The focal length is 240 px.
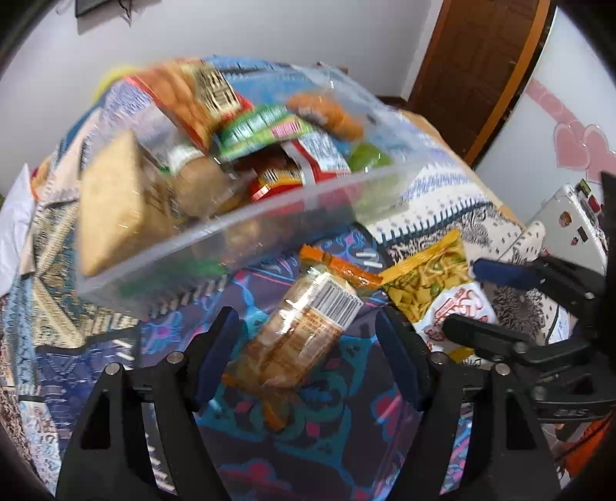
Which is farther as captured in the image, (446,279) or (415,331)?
(446,279)

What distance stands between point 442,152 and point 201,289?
1.149ft

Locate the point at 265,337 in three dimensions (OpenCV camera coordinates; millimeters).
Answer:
(-21, 44, 110)

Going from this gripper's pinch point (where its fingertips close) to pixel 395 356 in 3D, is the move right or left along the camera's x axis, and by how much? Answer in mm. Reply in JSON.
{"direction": "right", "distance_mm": 34}

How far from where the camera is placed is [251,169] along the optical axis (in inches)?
4.94

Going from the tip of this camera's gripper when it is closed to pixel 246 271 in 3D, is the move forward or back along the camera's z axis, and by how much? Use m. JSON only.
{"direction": "forward", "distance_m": 0.033}

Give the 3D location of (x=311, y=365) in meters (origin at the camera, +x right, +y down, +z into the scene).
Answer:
(0.002, 0.058, 0.108)

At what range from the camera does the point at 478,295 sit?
12.3 centimetres

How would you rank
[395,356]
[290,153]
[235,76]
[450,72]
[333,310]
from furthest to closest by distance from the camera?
[450,72]
[235,76]
[290,153]
[333,310]
[395,356]

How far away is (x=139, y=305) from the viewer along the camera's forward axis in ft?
0.402

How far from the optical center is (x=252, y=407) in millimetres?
113

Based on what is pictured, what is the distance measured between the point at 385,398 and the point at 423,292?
0.071 meters

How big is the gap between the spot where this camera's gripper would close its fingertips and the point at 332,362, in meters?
0.037

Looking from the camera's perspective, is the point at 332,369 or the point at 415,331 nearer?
the point at 415,331

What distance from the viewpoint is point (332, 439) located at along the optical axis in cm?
10.3

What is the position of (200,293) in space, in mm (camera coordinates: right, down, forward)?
(-76, 31, 152)

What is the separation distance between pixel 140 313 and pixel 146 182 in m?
0.093

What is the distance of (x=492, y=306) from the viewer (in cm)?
15.1

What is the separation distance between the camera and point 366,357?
13.3 cm

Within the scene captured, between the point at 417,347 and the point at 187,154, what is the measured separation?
15.7 cm

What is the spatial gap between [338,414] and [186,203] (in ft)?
0.480

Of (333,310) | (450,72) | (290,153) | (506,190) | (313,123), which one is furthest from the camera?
(450,72)

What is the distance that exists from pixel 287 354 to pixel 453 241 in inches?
4.89

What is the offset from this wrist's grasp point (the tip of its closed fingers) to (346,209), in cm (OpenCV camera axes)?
(2.7, -6.2, 3.2)

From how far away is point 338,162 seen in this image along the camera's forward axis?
0.515 ft

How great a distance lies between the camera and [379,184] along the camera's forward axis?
0.486 ft

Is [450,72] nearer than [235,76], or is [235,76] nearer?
[235,76]
